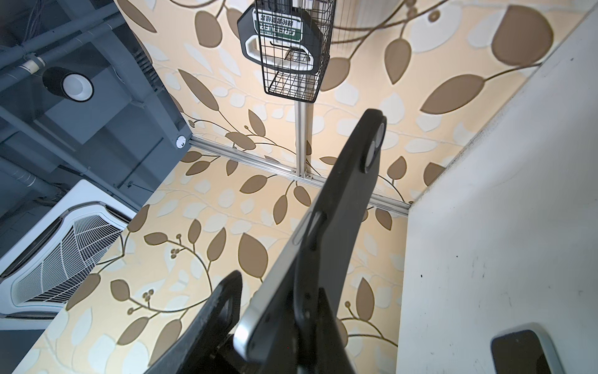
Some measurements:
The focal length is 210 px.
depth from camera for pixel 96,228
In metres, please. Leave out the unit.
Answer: 1.758
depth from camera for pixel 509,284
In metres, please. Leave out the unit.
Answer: 0.279
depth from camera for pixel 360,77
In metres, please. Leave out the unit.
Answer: 0.478
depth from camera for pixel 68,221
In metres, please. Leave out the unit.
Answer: 1.564
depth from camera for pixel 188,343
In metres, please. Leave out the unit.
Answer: 0.114
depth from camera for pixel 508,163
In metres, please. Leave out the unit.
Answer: 0.342
